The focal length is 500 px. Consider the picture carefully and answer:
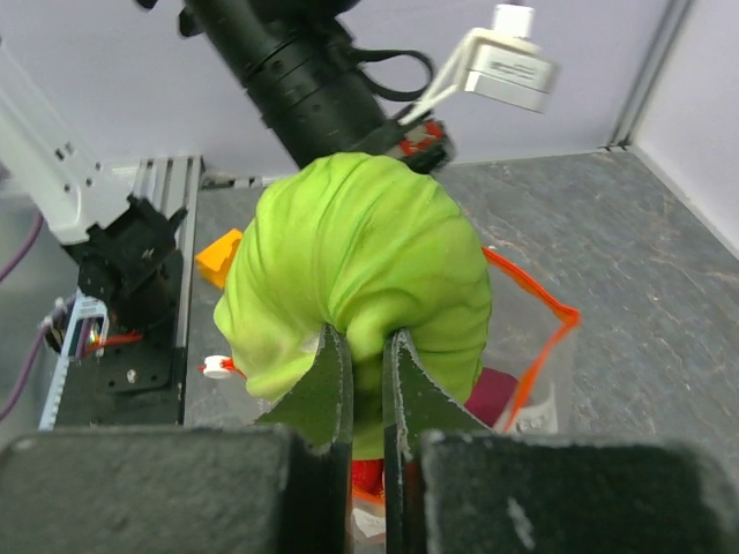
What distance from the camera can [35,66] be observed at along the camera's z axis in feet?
2.10

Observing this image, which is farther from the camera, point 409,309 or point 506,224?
point 506,224

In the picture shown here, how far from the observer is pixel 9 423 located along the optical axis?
0.47 meters

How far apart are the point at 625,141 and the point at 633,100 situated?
0.07 meters

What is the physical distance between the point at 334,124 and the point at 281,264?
0.403 ft

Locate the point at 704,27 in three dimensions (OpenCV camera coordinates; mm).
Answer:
(475, -354, 694)

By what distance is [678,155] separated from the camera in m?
0.77

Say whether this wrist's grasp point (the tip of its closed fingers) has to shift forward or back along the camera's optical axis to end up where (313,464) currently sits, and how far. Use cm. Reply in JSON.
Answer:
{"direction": "back", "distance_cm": 10.7}

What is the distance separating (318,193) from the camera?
147mm

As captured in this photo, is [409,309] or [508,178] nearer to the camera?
[409,309]

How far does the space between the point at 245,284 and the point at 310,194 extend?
0.04 metres

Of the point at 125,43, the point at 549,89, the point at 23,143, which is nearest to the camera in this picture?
the point at 549,89

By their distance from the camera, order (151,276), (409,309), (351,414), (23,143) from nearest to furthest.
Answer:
(351,414)
(409,309)
(23,143)
(151,276)

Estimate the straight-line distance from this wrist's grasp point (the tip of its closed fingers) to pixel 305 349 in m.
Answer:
0.02

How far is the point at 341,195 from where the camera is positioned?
142 millimetres

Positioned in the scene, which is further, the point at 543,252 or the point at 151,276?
the point at 543,252

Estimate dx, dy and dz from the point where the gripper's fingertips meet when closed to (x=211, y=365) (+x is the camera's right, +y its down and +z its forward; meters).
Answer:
(-0.086, 0.031, 0.123)

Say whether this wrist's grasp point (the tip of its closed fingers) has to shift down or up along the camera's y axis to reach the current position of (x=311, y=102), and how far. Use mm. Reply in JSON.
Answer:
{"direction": "up", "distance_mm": 103}

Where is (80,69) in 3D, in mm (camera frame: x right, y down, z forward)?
(-376, -270, 651)

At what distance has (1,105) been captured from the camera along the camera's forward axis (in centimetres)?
37.3

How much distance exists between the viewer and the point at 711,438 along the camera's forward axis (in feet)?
1.56

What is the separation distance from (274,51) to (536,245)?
500 millimetres

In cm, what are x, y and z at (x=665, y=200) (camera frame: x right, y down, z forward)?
(44.1, -11.4, 73.2)

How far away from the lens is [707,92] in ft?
2.31

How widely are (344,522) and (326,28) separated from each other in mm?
239

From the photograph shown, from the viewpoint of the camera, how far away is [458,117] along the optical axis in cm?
81.7

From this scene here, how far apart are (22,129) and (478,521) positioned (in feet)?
1.53
